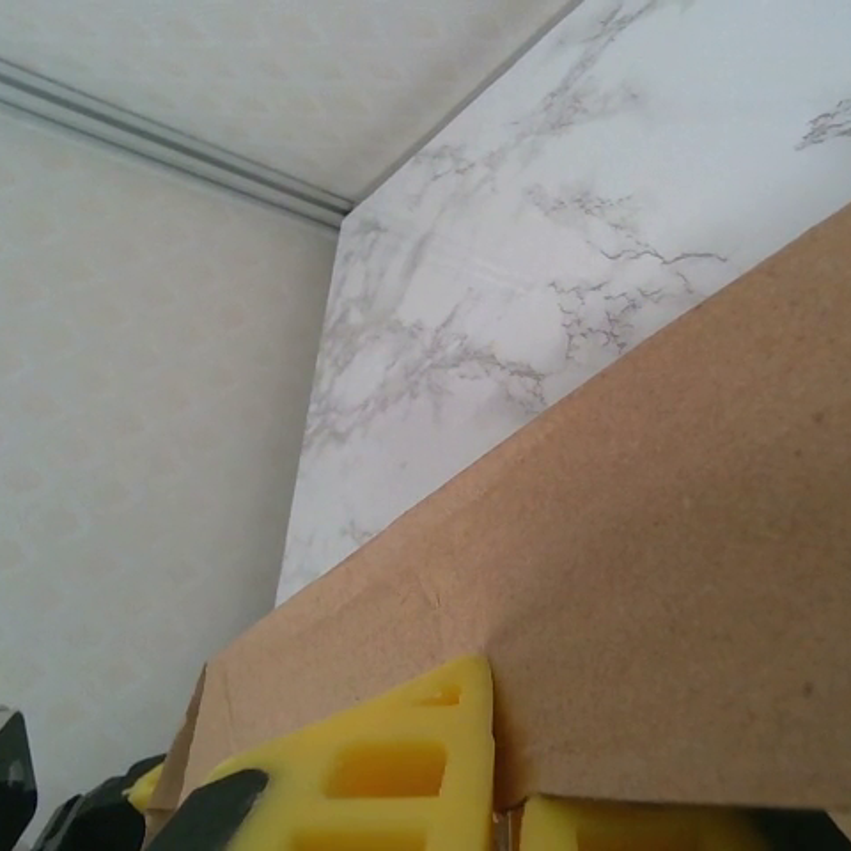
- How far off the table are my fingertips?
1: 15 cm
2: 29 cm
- 1: 15 cm
